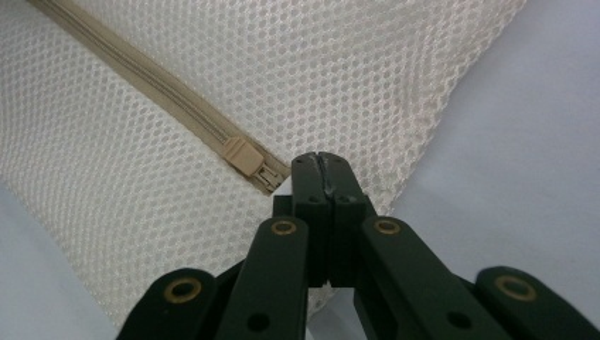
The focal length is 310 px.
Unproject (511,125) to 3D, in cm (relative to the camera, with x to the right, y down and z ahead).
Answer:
(7.6, -1.6, 11.0)

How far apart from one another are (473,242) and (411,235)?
0.157 feet

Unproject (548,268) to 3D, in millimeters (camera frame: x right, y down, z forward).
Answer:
(76, 30, 93)

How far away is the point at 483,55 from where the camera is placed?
4.71 inches

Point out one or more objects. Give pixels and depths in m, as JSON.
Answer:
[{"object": "slider", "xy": [244, 156], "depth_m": 0.100}]

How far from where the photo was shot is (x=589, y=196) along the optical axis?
0.097 m

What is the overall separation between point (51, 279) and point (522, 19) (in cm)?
22.0

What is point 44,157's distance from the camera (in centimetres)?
12.4

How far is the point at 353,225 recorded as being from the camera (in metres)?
0.074

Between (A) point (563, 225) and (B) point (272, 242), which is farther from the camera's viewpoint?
(A) point (563, 225)

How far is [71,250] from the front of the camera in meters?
0.103

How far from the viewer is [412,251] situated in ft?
0.199

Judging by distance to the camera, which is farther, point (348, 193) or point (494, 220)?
point (494, 220)

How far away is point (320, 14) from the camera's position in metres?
0.106

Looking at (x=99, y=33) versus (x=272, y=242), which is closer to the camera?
(x=272, y=242)

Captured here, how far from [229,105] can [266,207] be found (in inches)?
1.57

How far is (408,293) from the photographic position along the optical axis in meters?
0.051

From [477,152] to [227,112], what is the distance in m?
0.090
